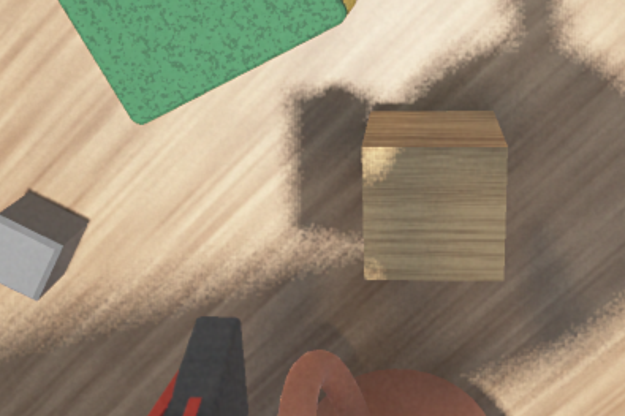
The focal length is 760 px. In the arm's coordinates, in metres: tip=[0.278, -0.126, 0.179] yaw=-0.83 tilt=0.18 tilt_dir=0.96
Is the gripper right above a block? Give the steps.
Block: at (434, 195)
Spot straight below the gripper: (432, 190)
Offset right in the image ≈ 0.000 m
Offset up in the image ≈ -0.001 m
Image right, in the arm's axes = (cos(yaw), sin(yaw)) = (cos(-0.83), sin(-0.83)) = (0.675, -0.738)
Image up, in the arm's axes = (-sin(yaw), cos(yaw)) = (0.738, 0.675)
Move = offset right × image right + offset up × image up = 0.000 × (0.675, -0.738) + (-0.001) × (0.738, 0.675) = (-0.001, -0.001) m
New position = tip + move = (0.278, -0.126) + (-0.001, -0.001) = (0.277, -0.127) m
Distance to move = √((-0.001)² + (-0.001)²) = 0.001 m
Lined up (within 0.02 m)? 0.001 < 0.02, so yes
